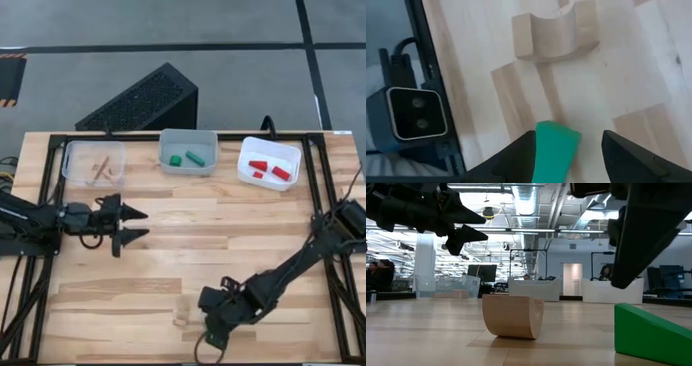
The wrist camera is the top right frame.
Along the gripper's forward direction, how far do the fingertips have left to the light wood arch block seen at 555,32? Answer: about 44 millimeters
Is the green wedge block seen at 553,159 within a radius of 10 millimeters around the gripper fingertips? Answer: no
